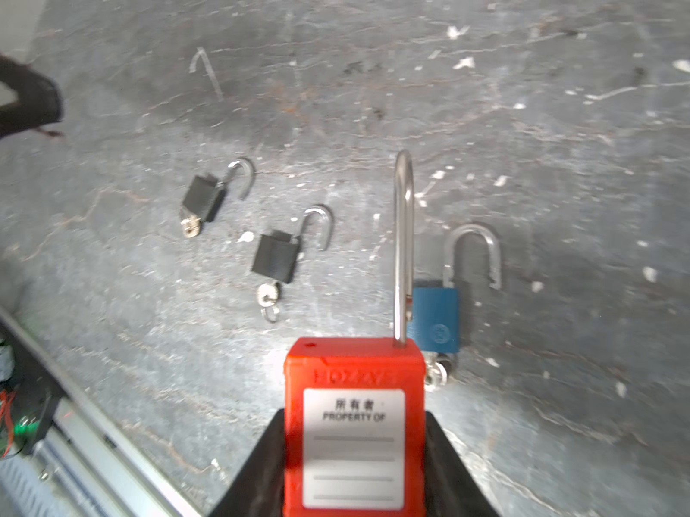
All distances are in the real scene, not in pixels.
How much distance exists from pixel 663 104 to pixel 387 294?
17.8 centimetres

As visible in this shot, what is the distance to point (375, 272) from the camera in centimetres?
19.6

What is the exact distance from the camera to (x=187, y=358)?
24.8cm

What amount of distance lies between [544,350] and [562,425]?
0.04 meters

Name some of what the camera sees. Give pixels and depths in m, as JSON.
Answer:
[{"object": "blue padlock", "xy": [435, 324], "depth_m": 0.165}, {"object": "red padlock", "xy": [352, 425], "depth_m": 0.076}]

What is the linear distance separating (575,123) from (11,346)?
55.7cm

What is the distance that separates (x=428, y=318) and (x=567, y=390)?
3.12 inches

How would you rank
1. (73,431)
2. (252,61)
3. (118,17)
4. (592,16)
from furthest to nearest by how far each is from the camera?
1. (118,17)
2. (73,431)
3. (252,61)
4. (592,16)

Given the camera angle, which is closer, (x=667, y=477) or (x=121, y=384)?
(x=667, y=477)

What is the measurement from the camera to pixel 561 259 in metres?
0.16

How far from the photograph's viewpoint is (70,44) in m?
0.39

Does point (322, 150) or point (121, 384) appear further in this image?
point (121, 384)

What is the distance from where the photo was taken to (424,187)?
191 mm

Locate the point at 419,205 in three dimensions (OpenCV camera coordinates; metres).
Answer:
(0.050, -0.033, 0.191)

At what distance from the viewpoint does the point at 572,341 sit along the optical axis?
0.15 metres

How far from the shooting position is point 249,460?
0.234 feet

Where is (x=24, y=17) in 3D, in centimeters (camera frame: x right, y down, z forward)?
(-50.1, -35.6, 47.3)

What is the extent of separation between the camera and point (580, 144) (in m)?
0.16
